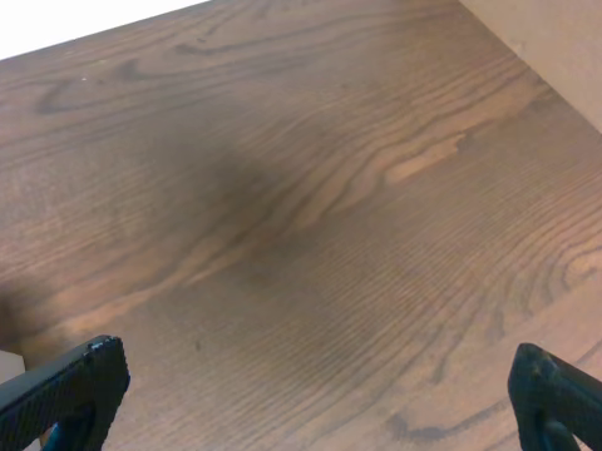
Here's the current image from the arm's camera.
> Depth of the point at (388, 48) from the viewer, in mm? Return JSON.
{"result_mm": 521}
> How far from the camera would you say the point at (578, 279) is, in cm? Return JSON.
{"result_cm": 38.8}
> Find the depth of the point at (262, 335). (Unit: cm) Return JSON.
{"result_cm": 34.9}
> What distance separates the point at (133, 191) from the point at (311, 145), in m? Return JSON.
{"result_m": 0.188}
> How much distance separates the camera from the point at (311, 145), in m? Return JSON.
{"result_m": 0.442}
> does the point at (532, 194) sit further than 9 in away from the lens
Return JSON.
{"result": true}
